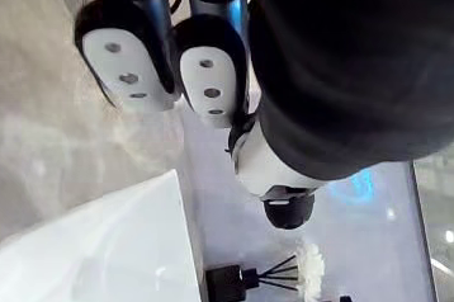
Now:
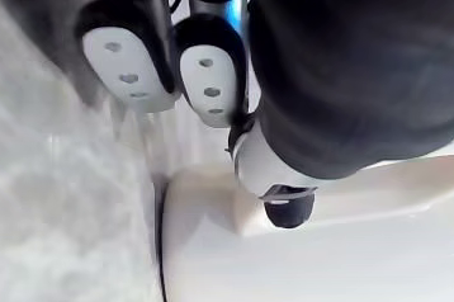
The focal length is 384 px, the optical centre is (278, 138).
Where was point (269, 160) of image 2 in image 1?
on the gripper
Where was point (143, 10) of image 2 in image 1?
on the gripper
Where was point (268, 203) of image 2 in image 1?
on the gripper
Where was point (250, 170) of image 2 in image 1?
on the gripper
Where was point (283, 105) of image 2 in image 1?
on the gripper
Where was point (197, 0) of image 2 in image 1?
on the gripper
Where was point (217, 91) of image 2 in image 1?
on the gripper
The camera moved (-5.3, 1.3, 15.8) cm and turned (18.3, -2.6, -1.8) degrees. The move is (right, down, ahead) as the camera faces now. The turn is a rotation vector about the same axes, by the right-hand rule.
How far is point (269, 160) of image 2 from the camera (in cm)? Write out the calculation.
Match in image 1: it moves with the camera, so can't triangulate
Depth by eye ≈ 11.0 cm
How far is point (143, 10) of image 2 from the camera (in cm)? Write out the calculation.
Match in image 1: it moves with the camera, so can't triangulate
Depth by eye ≈ 9.7 cm
